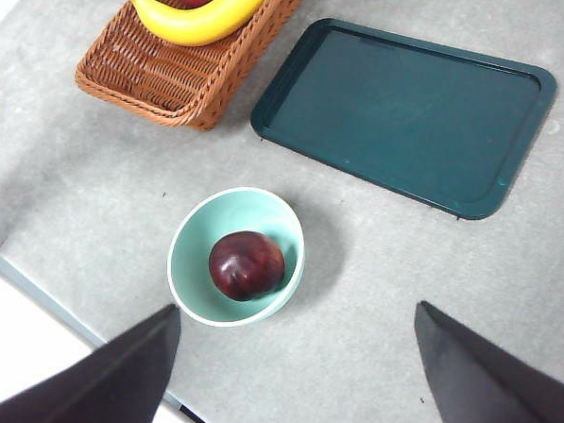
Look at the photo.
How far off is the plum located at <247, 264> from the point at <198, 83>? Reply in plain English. The plum located at <247, 264> lies at a distance from the point at <198, 83> of about 266 mm.
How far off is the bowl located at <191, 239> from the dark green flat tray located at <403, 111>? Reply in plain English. The bowl located at <191, 239> lies at a distance from the dark green flat tray located at <403, 111> of about 237 mm.
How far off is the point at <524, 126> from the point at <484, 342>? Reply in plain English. The point at <524, 126> lies at a distance from the point at <484, 342> of about 339 mm.
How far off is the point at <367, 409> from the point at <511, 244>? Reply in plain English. The point at <367, 409> lies at a distance from the point at <511, 244> of about 175 mm.
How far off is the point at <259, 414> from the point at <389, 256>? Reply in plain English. The point at <259, 414> lies at a distance from the point at <389, 256> of about 170 mm.
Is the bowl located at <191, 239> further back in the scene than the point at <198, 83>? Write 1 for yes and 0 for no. 0
